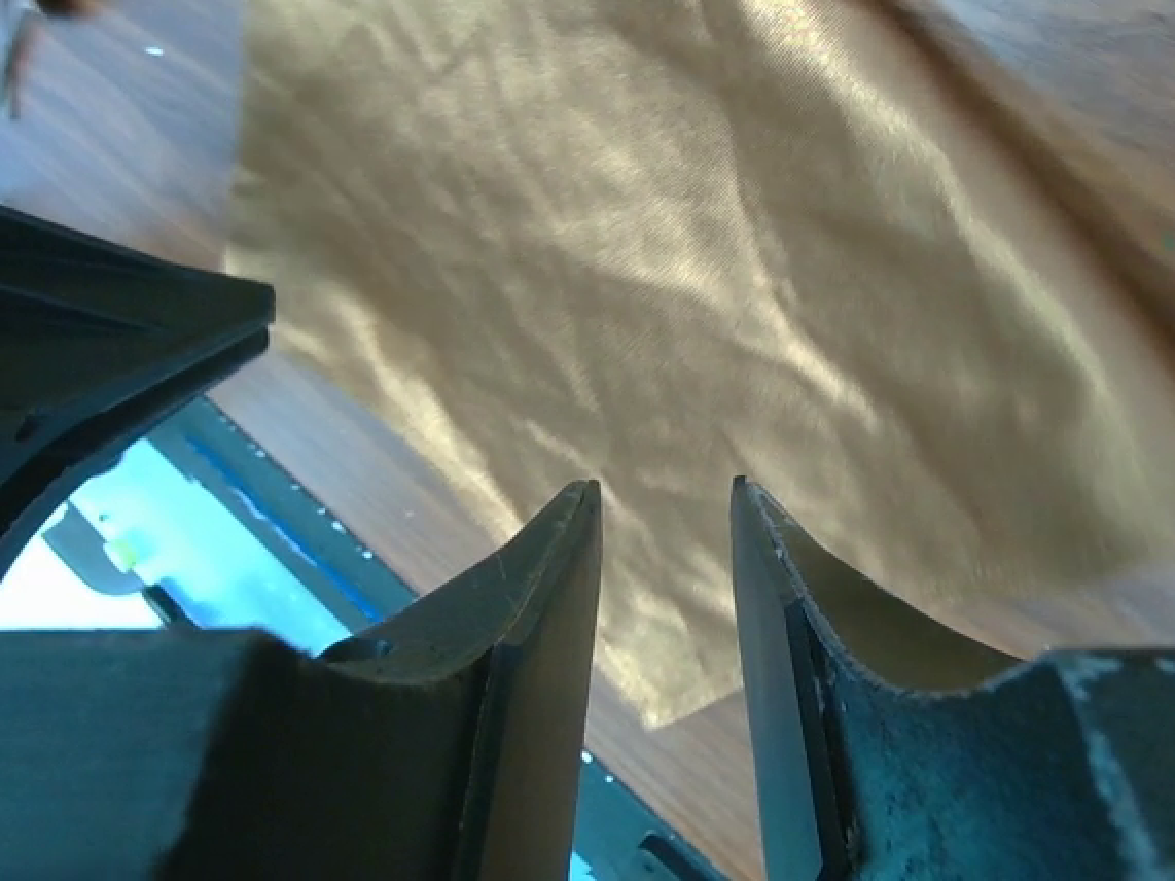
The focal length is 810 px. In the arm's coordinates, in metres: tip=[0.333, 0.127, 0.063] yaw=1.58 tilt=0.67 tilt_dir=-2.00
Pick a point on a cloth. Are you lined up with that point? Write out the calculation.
Cloth: pixel (610, 192)
Spot straight below the gripper: (798, 372)
Gap right in the picture ≈ -0.053 m
Gap up in the picture ≈ 0.030 m
Picture right, in the arm's axes = (cos(yaw), sin(yaw)) = (cos(1.58), sin(1.58)) = (-0.009, 1.000)
Picture up, in the arm's axes = (-sin(yaw), cos(yaw)) = (-1.000, -0.009)
Move = gap right × picture right + gap up × picture up = -0.053 × (-0.009, 1.000) + 0.030 × (-1.000, -0.009) = (-0.030, -0.053) m
New position = tip + move = (0.333, 0.127) + (-0.030, -0.053) = (0.303, 0.074) m
Length of the move = √((-0.030)² + (-0.053)²) = 0.061 m
Lined up (within 0.02 m)? 0.061 ≥ 0.02, so no
